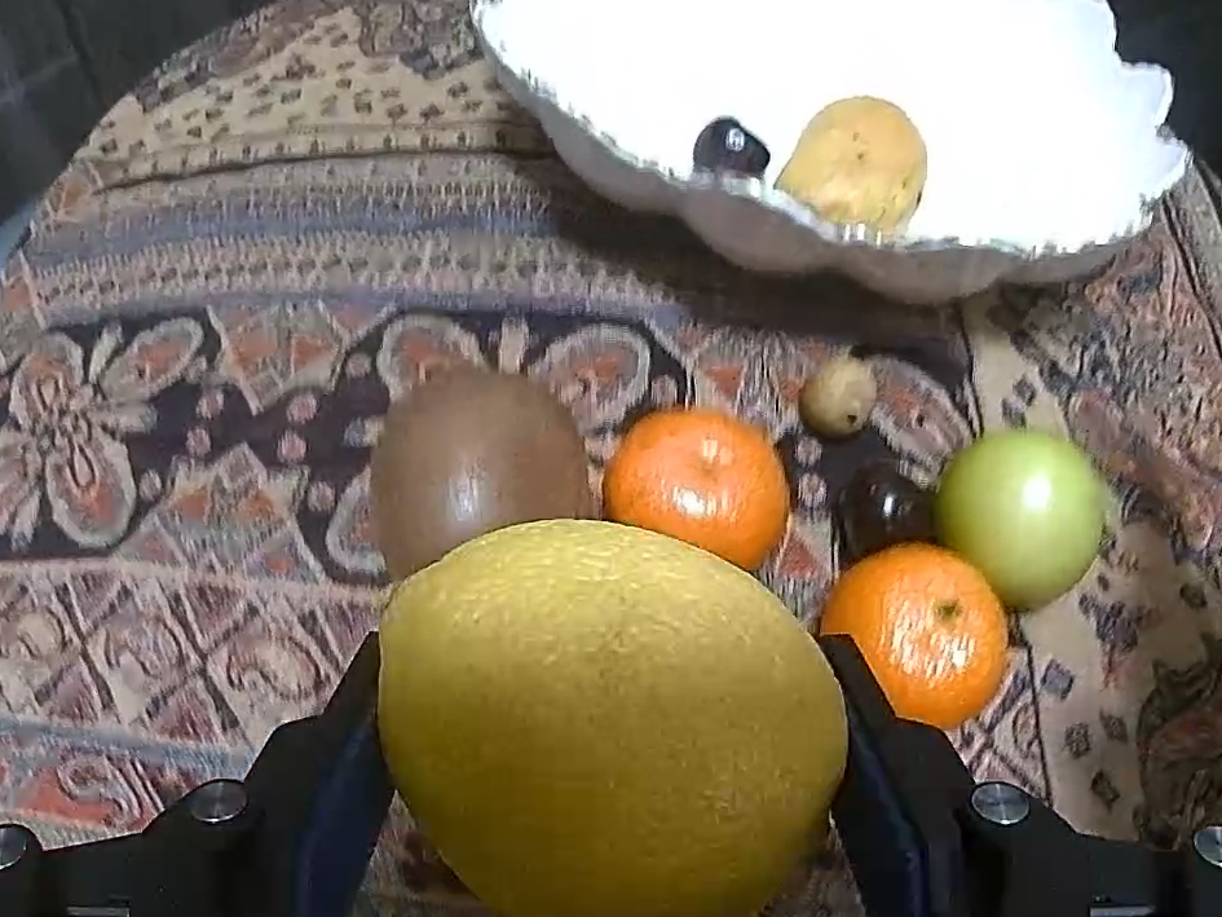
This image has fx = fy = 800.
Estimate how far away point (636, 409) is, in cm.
23.7
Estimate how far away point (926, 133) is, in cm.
30.6
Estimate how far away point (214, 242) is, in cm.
27.1
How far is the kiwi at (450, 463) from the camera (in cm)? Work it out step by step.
Physical size ~ 5.0 cm
Endpoints: (370, 489), (577, 423)
Apparent size = sqrt((577 - 370)**2 + (489 - 423)**2) = 217 px
Depth = focal length * physical size / apparent size = 800 * 5.0 / 217 = 18.4 cm
